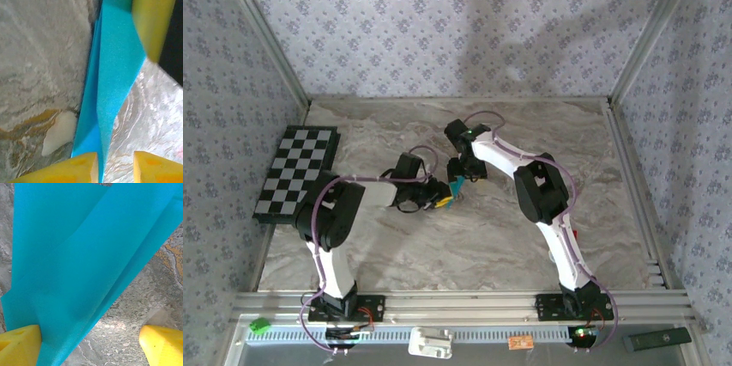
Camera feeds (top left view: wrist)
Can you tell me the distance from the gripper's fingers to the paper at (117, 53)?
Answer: 4.9 centimetres
